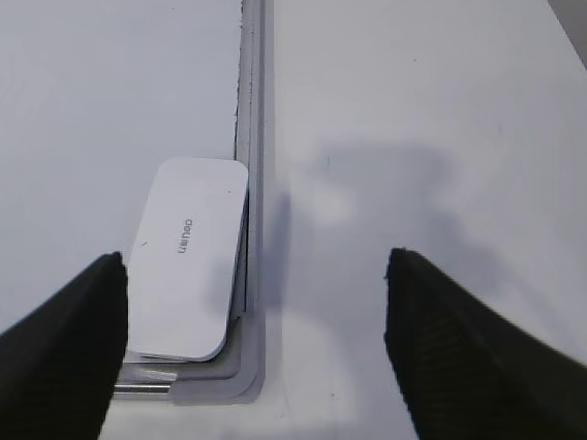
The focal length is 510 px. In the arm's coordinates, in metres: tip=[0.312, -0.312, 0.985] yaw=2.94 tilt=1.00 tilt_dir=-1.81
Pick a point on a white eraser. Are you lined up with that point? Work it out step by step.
White eraser: pixel (182, 263)
Going straight down, the gripper lands at: (232, 404)
Gap right in the image ≈ -0.029 m
Gap up in the image ≈ 0.074 m
Image right, in the arm's axes = (cos(yaw), sin(yaw)) = (cos(2.94), sin(2.94)) = (-0.980, 0.200)
Image up, in the arm's axes = (-sin(yaw), cos(yaw)) = (-0.200, -0.980)
Move = gap right × image right + gap up × image up = -0.029 × (-0.980, 0.200) + 0.074 × (-0.200, -0.980) = (0.014, -0.078) m
Target = tip + move = (0.312, -0.312) + (0.014, -0.078) = (0.326, -0.390) m
Length of the move = √(0.014² + (-0.078)²) = 0.079 m
Lined up (within 0.02 m)? 0.079 ≥ 0.02, so no
